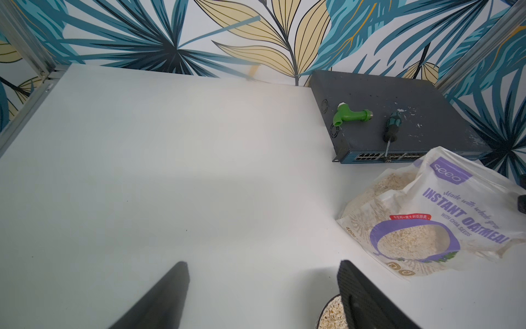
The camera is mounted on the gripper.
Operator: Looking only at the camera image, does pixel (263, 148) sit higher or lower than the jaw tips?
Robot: higher
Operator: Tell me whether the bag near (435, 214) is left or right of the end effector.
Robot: right
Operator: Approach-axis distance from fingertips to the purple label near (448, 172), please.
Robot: 4.6 inches
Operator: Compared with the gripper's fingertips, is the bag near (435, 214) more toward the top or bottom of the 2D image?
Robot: top
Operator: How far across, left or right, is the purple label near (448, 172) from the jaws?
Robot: right 8.2 inches
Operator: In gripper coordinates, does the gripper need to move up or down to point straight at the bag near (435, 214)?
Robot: down
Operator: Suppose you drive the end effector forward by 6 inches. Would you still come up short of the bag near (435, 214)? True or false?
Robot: false
